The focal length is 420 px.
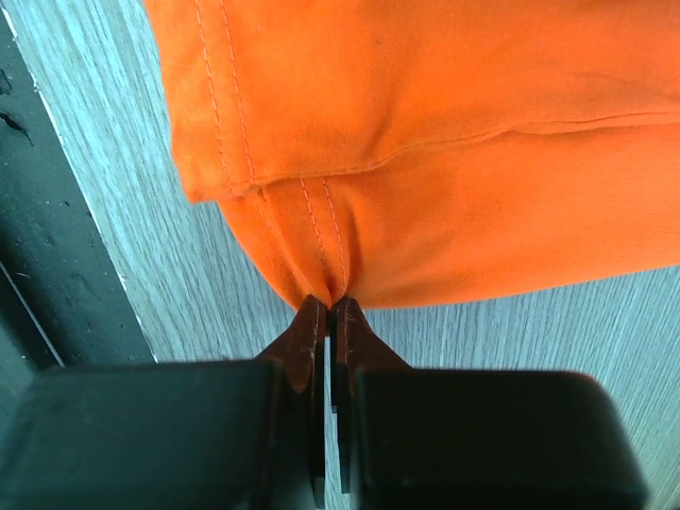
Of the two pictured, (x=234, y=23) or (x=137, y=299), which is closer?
(x=234, y=23)

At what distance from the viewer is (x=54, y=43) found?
10.3 cm

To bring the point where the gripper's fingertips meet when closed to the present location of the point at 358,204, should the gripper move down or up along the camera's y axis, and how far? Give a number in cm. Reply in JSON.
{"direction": "up", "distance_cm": 3.3}

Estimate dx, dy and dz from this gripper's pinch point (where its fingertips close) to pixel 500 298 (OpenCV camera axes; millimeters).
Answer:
(67, -1, 17)

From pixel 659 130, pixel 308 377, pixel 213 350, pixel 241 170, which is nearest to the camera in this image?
pixel 308 377

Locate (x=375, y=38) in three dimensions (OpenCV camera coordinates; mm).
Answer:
(8, -51, 98)

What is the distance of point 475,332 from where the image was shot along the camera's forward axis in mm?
175

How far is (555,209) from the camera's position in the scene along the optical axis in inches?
5.36

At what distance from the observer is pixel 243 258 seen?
0.466ft

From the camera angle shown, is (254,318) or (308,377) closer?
(308,377)

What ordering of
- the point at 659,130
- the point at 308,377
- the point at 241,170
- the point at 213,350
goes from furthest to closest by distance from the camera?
the point at 213,350 → the point at 659,130 → the point at 241,170 → the point at 308,377

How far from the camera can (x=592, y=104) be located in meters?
0.12

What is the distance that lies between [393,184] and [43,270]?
13.2 cm

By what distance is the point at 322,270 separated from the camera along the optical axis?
0.13m

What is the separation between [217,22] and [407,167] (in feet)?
0.20

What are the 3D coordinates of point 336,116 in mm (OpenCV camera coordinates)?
(-1, -35, 104)

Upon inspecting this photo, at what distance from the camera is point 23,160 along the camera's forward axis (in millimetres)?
132

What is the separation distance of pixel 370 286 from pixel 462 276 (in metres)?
0.03

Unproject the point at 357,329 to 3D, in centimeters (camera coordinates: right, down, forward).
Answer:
(0.4, 1.9, 10.5)

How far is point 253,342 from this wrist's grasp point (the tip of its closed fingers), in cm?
3.8

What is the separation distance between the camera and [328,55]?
0.321ft

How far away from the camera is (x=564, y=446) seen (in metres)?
0.03

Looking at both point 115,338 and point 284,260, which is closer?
point 284,260

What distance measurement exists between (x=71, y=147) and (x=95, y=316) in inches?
3.07

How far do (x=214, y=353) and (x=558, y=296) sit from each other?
141 millimetres

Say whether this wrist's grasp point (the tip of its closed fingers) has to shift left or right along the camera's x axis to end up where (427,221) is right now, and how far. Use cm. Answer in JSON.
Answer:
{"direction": "right", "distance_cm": 3.0}
